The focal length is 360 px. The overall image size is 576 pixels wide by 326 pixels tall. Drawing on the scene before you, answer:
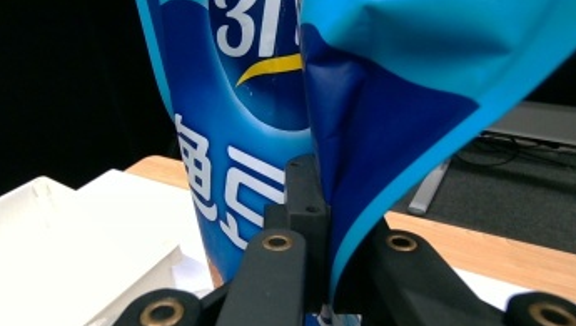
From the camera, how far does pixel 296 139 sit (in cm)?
11.0

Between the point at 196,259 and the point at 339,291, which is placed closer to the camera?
the point at 339,291

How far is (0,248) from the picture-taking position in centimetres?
49.0

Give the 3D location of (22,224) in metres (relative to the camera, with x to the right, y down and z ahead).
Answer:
(-0.379, 0.088, 0.509)

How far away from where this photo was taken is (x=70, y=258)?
48.3 cm

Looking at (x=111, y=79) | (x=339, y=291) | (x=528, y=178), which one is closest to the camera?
(x=339, y=291)

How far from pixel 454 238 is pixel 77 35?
1251 millimetres

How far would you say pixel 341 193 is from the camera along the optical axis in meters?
0.077

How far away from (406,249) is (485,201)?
165.1cm

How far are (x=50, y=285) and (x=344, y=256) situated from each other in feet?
1.643

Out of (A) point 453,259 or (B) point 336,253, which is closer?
(B) point 336,253

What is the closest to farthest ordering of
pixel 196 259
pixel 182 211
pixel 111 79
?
pixel 196 259, pixel 182 211, pixel 111 79

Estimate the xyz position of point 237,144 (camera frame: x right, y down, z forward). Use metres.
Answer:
(-0.017, -0.006, 0.121)

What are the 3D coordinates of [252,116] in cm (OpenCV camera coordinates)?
(-1.1, -1.5, 11.5)

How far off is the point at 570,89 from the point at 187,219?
5.000 feet

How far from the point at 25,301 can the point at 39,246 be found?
103mm

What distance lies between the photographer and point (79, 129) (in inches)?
48.08

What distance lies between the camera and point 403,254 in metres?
0.069

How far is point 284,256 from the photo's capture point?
0.069 meters

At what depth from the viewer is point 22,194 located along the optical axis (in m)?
0.504

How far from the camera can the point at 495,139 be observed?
1918 mm

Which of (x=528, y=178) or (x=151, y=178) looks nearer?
(x=151, y=178)

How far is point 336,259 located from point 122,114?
4.824ft
